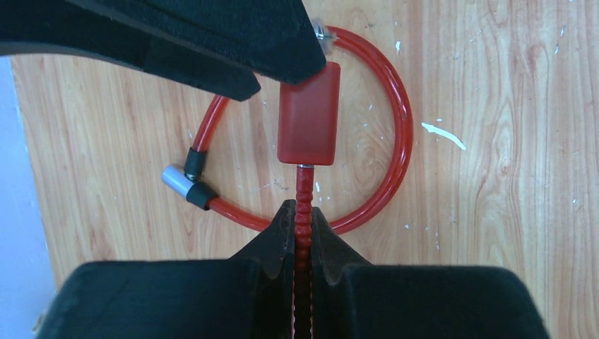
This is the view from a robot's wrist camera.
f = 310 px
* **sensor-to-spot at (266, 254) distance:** 8cm.
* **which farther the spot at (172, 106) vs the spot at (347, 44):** The spot at (172, 106).
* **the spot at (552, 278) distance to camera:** 20cm.
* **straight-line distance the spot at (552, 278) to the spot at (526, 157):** 8cm.
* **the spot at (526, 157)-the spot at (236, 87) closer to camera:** The spot at (236, 87).
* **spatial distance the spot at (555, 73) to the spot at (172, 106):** 33cm.
